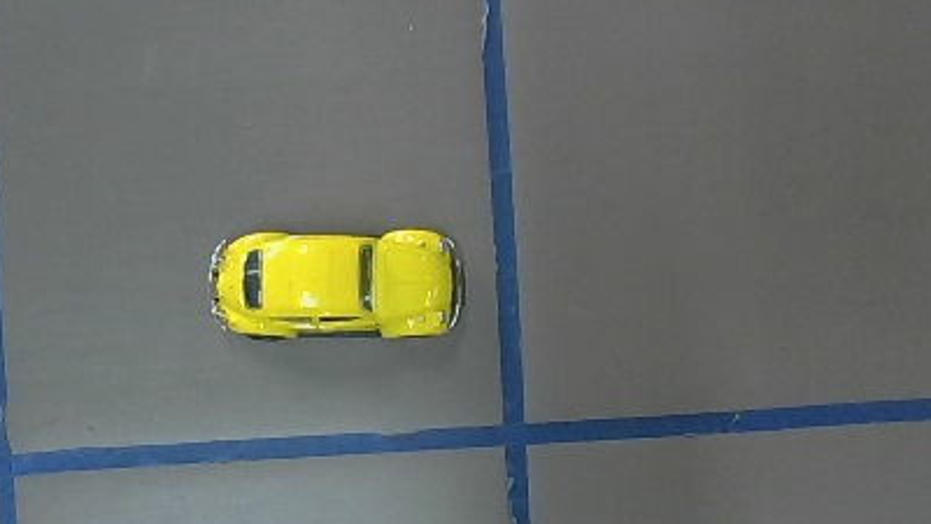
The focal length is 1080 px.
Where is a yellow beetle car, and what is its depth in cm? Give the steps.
Pixel: (280, 287)
Edge pixels: (213, 286), (462, 282)
Apparent span = √((462 − 213)² + (286 − 282)²) = 249 px
Real span ≈ 11.1 cm
Distance from the camera = focal length × real span / apparent span = 1080 × 11.1 / 249 = 48.1 cm
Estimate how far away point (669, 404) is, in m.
0.497
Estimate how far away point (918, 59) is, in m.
0.489
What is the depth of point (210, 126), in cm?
50.4
